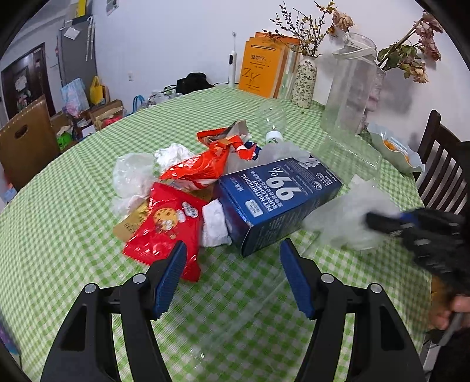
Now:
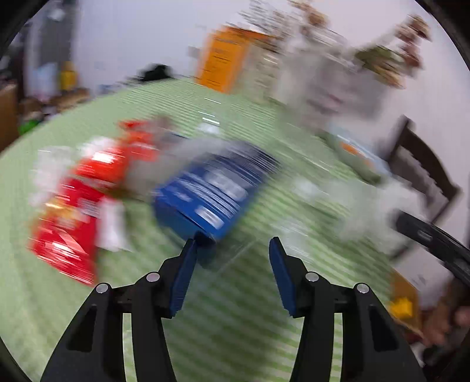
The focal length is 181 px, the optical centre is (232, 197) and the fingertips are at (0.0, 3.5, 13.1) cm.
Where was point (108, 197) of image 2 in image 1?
[200, 199]
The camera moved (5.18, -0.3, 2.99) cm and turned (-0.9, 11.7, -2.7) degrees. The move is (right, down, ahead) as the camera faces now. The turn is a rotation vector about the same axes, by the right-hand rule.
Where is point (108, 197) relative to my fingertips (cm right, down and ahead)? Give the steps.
In image 1: (200, 199)
Lens distortion: too large to triangulate
Estimated depth ≈ 14.6 cm
Right of the camera ≈ -12.1 cm
Down from the camera ≈ 0.0 cm
Offset = (right, down, depth) − fingertips = (-12.1, 0.0, 14.6) − (0.0, 3.5, 13.1) = (-12.1, -3.5, 1.5) cm
Between the fingers? no
